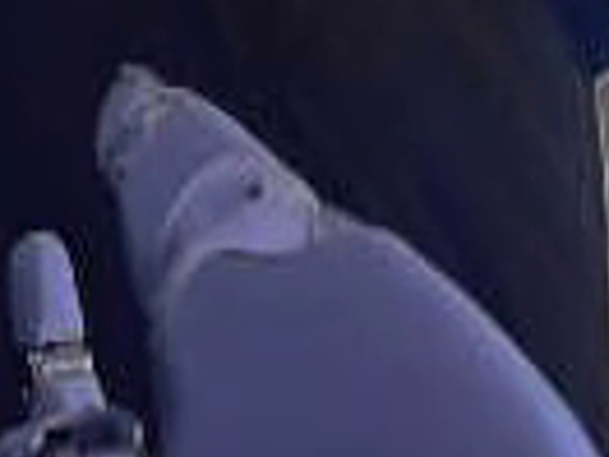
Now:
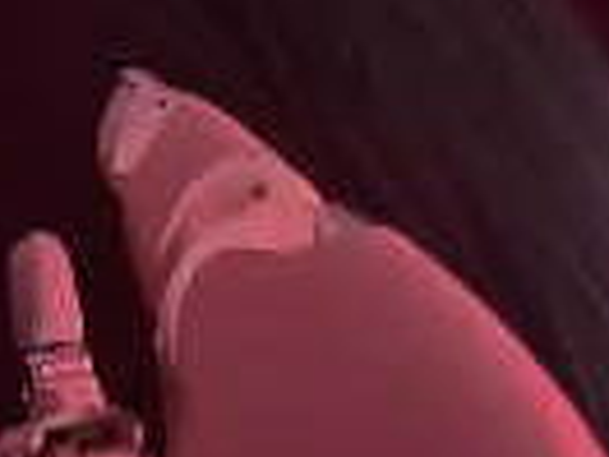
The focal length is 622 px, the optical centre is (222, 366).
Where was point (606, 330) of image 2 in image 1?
[561, 302]
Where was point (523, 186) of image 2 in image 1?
[476, 157]
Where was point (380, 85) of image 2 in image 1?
[332, 54]
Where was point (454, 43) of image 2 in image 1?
[408, 14]
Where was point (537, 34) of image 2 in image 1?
[493, 7]
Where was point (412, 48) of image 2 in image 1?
[365, 18]
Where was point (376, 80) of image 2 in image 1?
[327, 49]
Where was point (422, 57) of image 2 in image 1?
[374, 27]
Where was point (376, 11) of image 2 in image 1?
out of view
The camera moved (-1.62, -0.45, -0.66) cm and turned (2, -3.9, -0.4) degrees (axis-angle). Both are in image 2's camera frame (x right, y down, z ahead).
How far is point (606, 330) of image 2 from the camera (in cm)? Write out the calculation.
In image 1: (561, 302)
Lens distortion: too large to triangulate
Estimated depth ≈ 147.7 cm
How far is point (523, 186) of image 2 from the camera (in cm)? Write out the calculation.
In image 1: (476, 157)
Lens distortion: too large to triangulate
Estimated depth ≈ 139.3 cm
